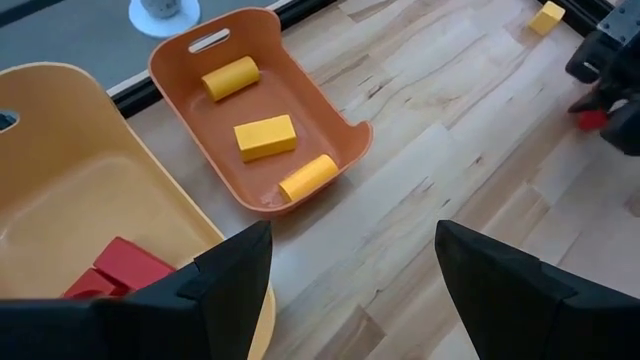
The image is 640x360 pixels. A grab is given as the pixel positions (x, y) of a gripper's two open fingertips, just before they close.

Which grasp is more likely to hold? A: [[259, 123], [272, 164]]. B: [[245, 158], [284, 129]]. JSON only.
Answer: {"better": "A", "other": "too_narrow"}

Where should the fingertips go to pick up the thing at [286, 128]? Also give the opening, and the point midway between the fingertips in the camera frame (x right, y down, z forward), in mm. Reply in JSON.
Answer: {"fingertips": [[253, 115], [276, 173]], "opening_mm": 77, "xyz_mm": [-65, -44, 362]}

